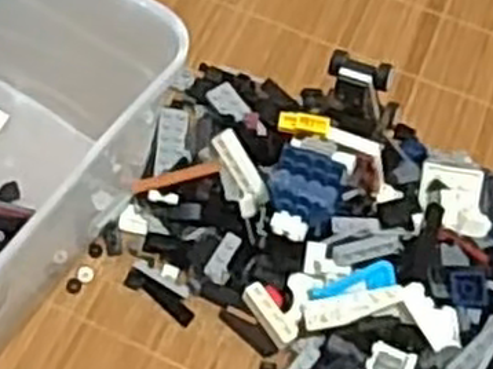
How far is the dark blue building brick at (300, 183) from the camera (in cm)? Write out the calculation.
Edges: (311, 148), (311, 230)
Physical size ≈ 3.9 cm
Size in pixels = 230 - 148 = 82 px
Focal length ≈ 980 px
Depth = focal length * physical size / size in pixels = 980 * 3.9 / 82 = 46.6 cm
